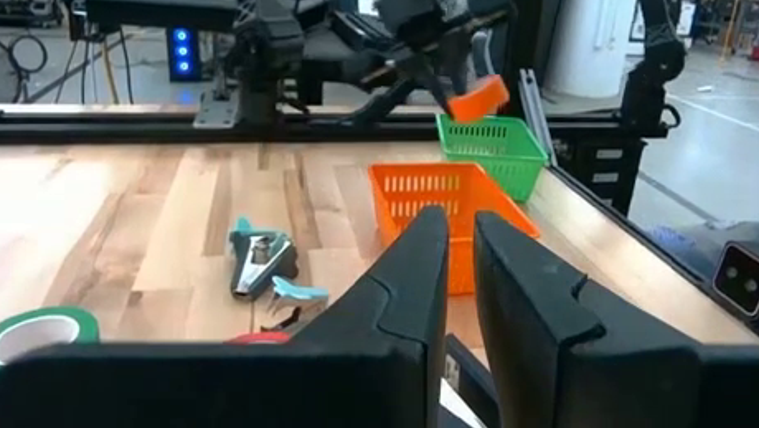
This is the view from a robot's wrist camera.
In the photo, does the orange basket at (413, 185) appear to the left of the hand?
yep
Along the gripper's pointing direction, would the orange basket at (413, 185) lie beyond a 0.7 metres advance?
nope
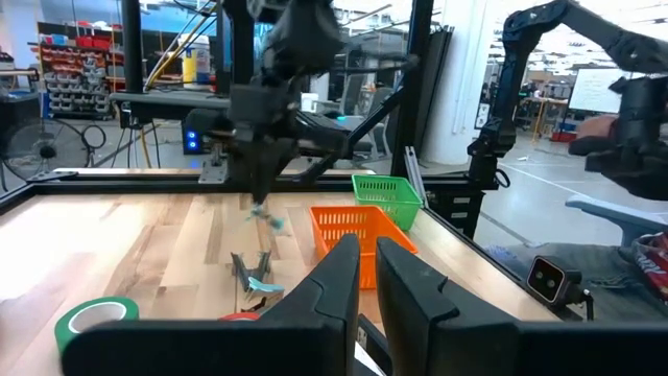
Along the gripper's pointing direction, would the orange basket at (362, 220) lie beyond a 0.52 metres advance?
nope
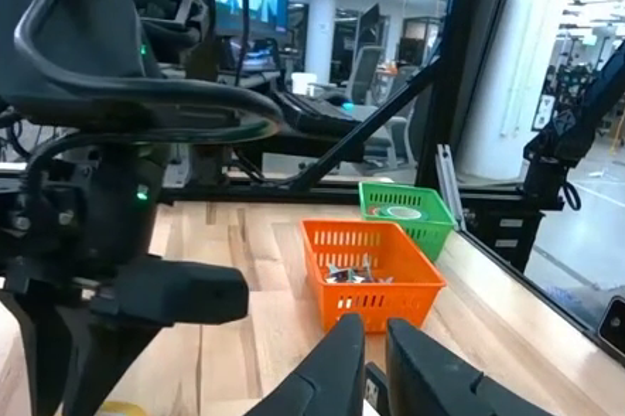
Along the gripper's pointing direction, would the orange basket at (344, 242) lie beyond a 0.6 metres advance?
nope
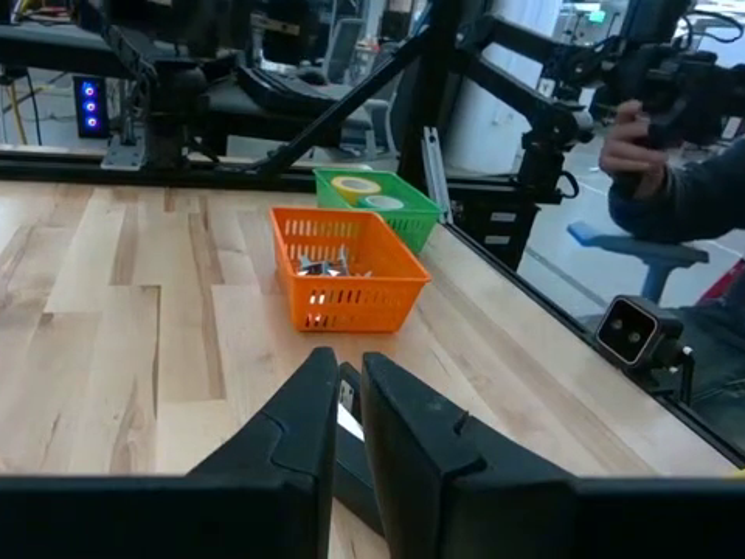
Along the gripper's pointing direction, would the orange basket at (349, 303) lie beyond a 0.17 metres advance?
yep
